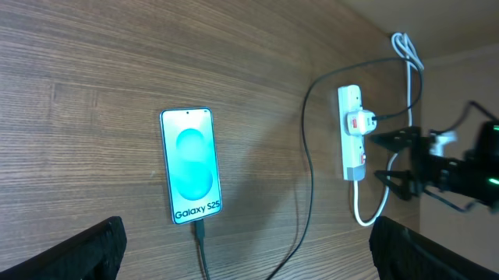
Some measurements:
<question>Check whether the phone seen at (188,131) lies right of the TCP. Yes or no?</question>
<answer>no</answer>
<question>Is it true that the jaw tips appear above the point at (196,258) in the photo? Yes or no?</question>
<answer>yes</answer>
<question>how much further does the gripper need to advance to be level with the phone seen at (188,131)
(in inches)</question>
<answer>9.0</answer>
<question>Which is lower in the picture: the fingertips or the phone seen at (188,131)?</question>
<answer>the fingertips</answer>
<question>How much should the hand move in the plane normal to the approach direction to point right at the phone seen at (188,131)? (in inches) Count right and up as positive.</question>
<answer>(-3.2, -2.5)</answer>
